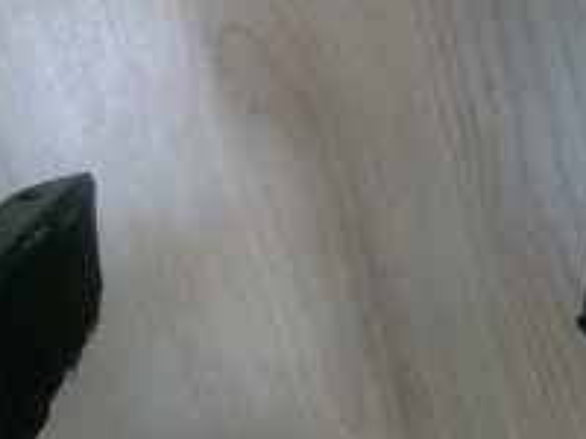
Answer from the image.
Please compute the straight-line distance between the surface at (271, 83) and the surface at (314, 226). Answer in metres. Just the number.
0.042
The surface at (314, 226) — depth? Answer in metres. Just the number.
0.181
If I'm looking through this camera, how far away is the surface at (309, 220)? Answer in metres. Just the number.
0.180
